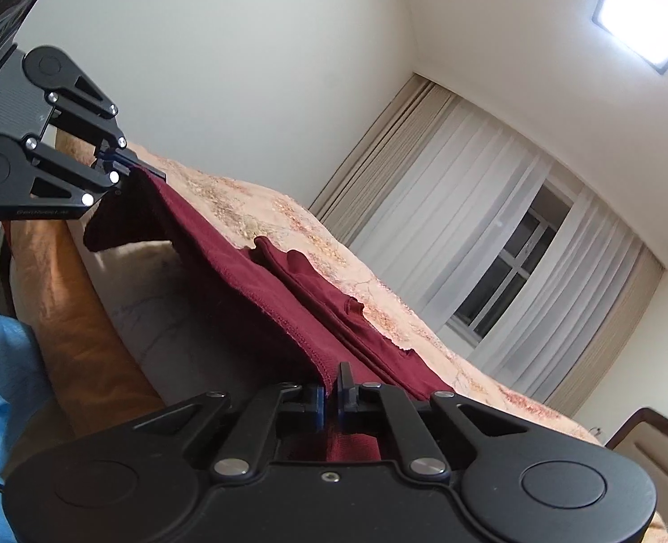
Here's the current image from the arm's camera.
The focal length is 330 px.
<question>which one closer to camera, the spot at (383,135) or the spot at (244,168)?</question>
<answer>Going with the spot at (244,168).</answer>
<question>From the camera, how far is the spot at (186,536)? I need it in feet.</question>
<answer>It's about 0.1 feet away.</answer>
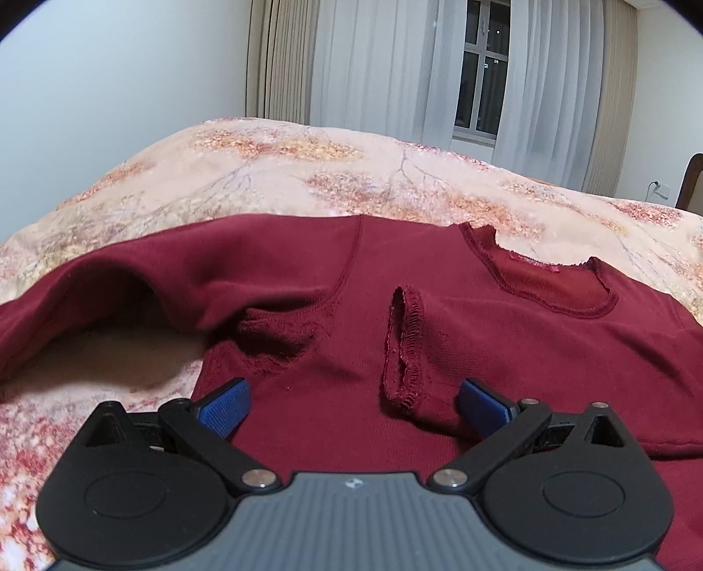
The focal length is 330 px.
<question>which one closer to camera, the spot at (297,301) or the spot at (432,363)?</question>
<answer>Going with the spot at (432,363).</answer>
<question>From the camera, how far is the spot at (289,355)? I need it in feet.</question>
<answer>It's about 0.5 feet away.</answer>
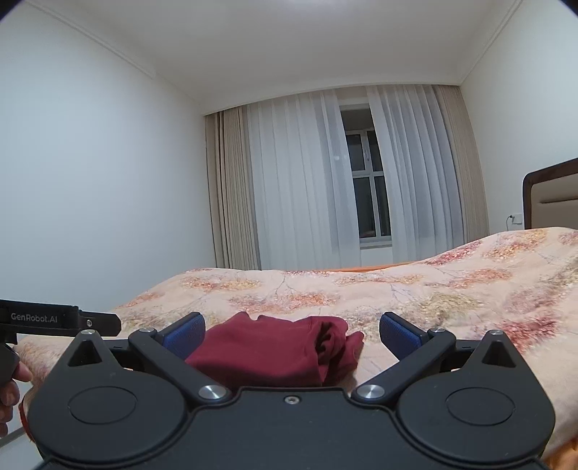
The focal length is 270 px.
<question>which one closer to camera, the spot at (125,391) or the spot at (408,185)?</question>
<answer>Going with the spot at (125,391).</answer>
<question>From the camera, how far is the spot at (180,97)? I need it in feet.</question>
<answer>It's about 8.2 feet away.</answer>
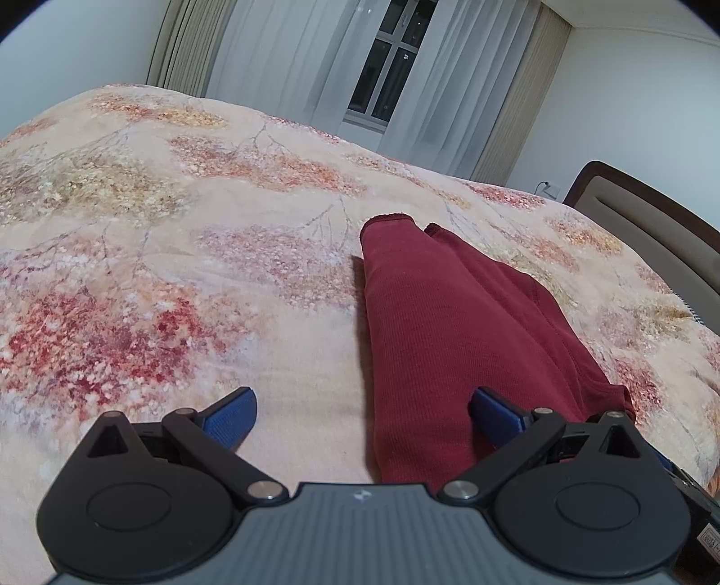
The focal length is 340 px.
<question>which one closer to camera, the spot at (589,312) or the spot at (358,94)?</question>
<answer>Going with the spot at (589,312).</answer>
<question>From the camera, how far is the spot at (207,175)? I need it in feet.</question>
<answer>It's about 1.2 feet away.</answer>
